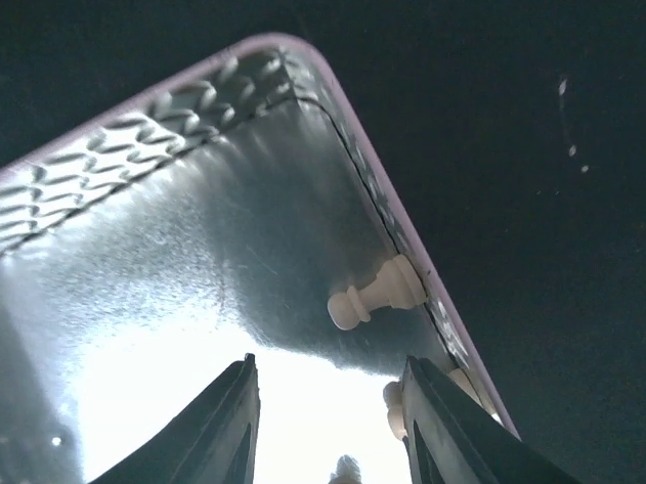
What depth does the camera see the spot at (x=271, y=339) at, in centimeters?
13.4cm

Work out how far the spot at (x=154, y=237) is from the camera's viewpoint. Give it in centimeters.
13.3cm

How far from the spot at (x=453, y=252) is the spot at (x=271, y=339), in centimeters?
6.7cm

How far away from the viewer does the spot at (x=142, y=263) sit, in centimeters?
13.4cm

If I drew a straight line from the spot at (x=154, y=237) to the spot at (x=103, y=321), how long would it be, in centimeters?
3.4cm

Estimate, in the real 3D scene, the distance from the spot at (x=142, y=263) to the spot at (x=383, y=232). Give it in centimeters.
8.1cm

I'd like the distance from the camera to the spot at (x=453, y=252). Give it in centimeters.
13.2cm

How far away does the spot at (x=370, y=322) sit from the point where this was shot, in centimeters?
13.1cm

